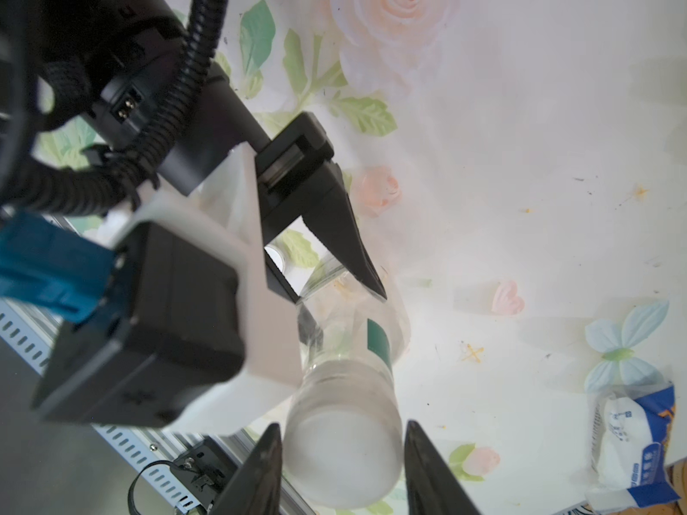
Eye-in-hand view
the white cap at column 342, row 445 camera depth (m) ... 0.086
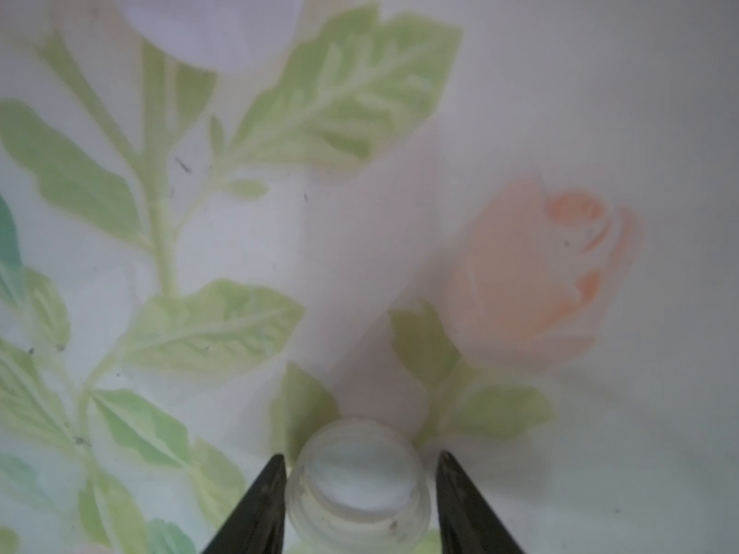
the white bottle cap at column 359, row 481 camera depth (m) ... 0.095
